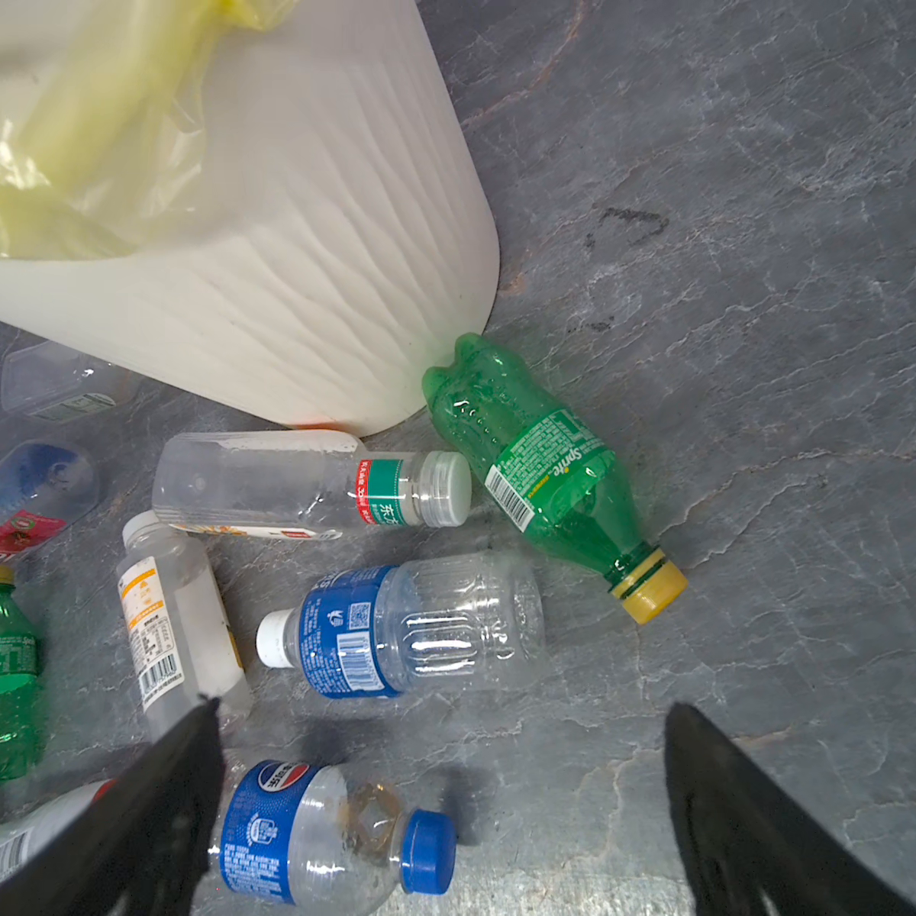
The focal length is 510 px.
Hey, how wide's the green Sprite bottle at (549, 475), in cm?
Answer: The breadth of the green Sprite bottle at (549, 475) is about 6cm.
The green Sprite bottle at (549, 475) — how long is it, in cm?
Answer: Based on the photo, the length of the green Sprite bottle at (549, 475) is estimated at 16cm.
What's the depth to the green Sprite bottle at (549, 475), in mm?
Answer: The green Sprite bottle at (549, 475) is at a depth of 242mm.
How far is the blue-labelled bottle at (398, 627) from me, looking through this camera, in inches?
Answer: The range from the camera to the blue-labelled bottle at (398, 627) is 10in.
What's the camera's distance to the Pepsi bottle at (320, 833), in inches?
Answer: In this image, the depth of the Pepsi bottle at (320, 833) is roughly 10in.
